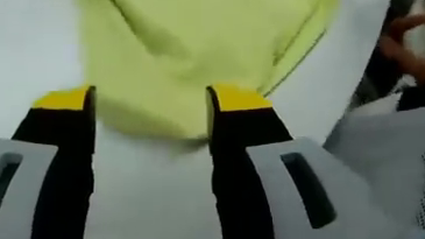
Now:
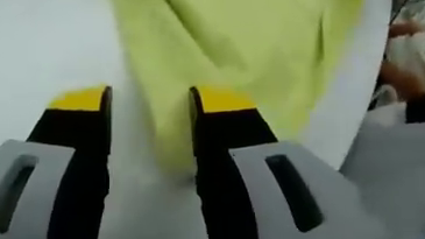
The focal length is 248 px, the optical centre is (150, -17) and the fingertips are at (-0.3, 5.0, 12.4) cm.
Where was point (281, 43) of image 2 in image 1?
[228, 37]
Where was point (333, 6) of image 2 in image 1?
[305, 4]
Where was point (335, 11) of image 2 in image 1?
[307, 8]
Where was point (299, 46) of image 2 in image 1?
[255, 42]
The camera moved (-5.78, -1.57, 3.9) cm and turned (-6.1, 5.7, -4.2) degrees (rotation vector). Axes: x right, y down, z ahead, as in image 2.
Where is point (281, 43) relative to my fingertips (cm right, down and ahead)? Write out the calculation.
Match in image 1: (228, 37)
Lens distortion: too large to triangulate
Estimated depth ≈ 17.6 cm
Right of the camera ≈ 10.6 cm
Down from the camera ≈ 4.9 cm
From the fingertips = (right, down, depth) − fingertips = (10.6, 4.9, 17.6) − (-0.3, 5.0, 12.4) = (10.9, -0.1, 5.2) cm
If I closed now, would that point be between the fingertips? no
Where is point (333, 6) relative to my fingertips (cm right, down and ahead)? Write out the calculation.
Match in image 1: (305, 4)
Lens distortion: too large to triangulate
Estimated depth ≈ 24.1 cm
Right of the camera ≈ 22.4 cm
Down from the camera ≈ 2.9 cm
From the fingertips = (right, down, depth) − fingertips = (22.4, 2.9, 24.1) − (-0.3, 5.0, 12.4) = (22.7, -2.1, 11.7) cm
If I closed now, would that point be between the fingertips? no
